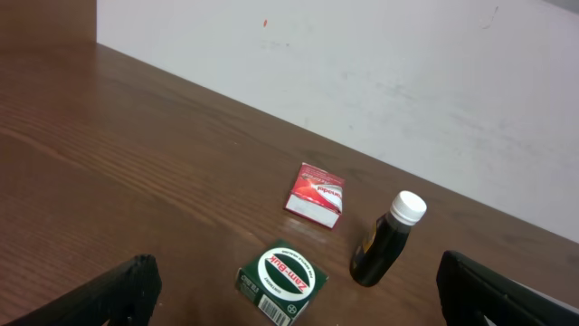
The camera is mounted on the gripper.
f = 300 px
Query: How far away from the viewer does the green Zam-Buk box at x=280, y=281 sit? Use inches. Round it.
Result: Approx. 10 in.
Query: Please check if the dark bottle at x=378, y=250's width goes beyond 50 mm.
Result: No.
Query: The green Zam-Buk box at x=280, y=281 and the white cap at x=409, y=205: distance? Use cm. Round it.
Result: Approx. 14 cm.
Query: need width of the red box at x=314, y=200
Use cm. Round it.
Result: Approx. 6 cm.
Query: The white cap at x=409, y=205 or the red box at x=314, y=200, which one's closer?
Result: The white cap.
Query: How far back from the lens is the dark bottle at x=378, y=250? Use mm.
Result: Approx. 299 mm.
